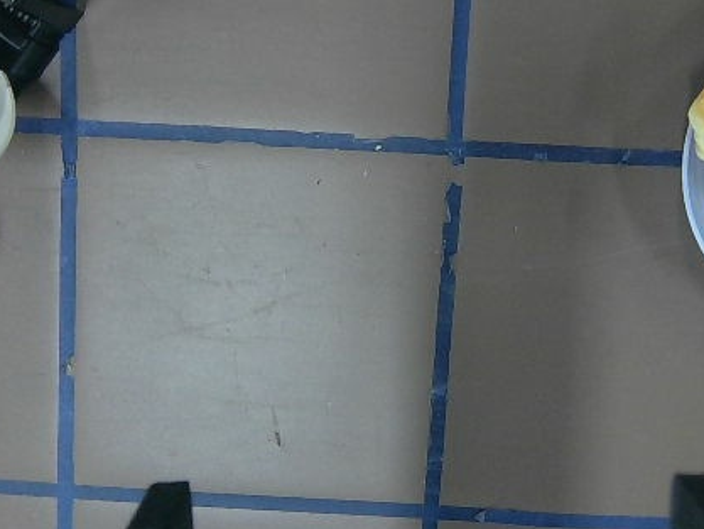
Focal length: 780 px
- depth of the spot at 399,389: 51.6 centimeters
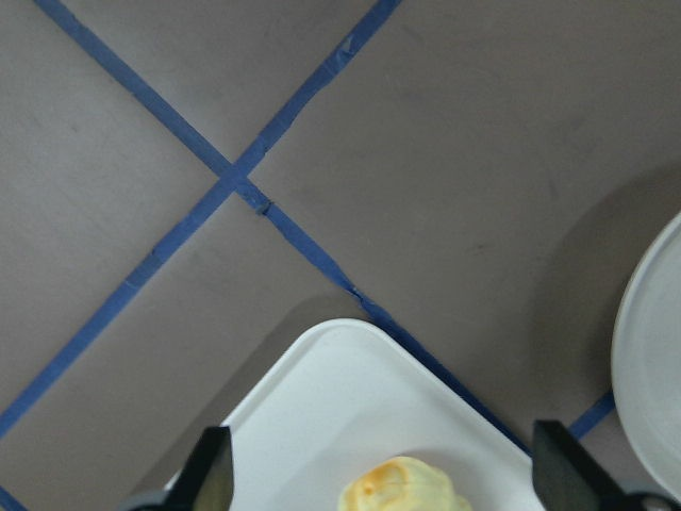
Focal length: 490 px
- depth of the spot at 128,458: 28.9 centimeters
